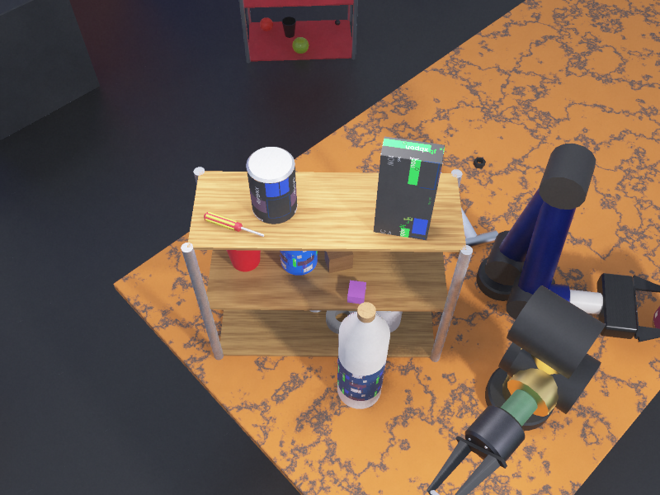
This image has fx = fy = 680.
### Could you work out the distance between the can at (x=272, y=185) and the block at (x=338, y=260)?
A: 0.14m
B: 0.03m
C: 0.07m
D: 0.28m
D

### What depth does the camera see the box at (x=407, y=187) at?
A: 0.99m
B: 1.43m
A

### Guess how far the can at (x=272, y=185) is from the lens.
A: 1.02m
B: 0.57m
A

### Please estimate how far the screwdriver at (x=227, y=223) lies from the box at (x=407, y=187).
A: 0.30m
B: 0.17m
C: 0.88m
D: 0.51m
A

### Farther one, the screwdriver at (x=227, y=223) or the spot at pixel (x=272, y=313)?
A: the spot at pixel (x=272, y=313)
B: the screwdriver at (x=227, y=223)
A

### Which is the far one, the spot at pixel (x=233, y=349) or the spot at pixel (x=394, y=94)?
A: the spot at pixel (x=233, y=349)
B: the spot at pixel (x=394, y=94)
B

### the spot at pixel (x=403, y=296) further from lens than the spot at pixel (x=211, y=493)
A: No
B: Yes
A

